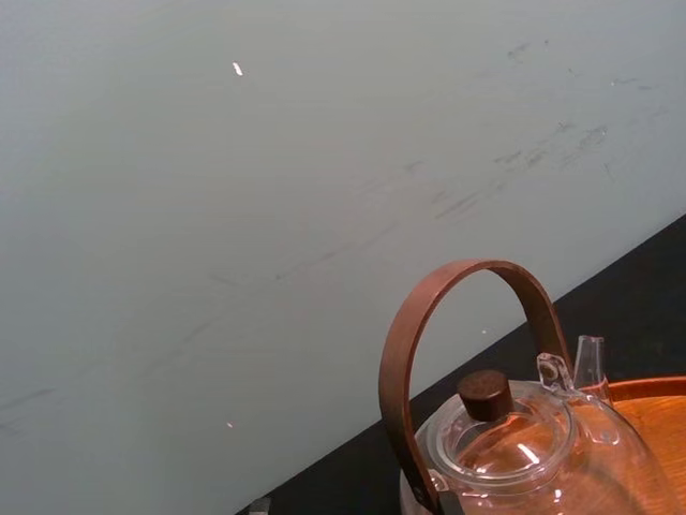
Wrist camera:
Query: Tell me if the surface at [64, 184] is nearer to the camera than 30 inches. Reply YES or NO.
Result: YES.
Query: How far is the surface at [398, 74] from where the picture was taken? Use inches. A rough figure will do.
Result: 15 inches.
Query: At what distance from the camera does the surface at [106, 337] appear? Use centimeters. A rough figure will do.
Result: 37 centimeters.
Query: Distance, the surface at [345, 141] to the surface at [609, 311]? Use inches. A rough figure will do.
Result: 12 inches.
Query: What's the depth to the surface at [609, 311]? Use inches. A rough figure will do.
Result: 16 inches.
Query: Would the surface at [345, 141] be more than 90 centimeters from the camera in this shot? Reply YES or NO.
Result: NO.
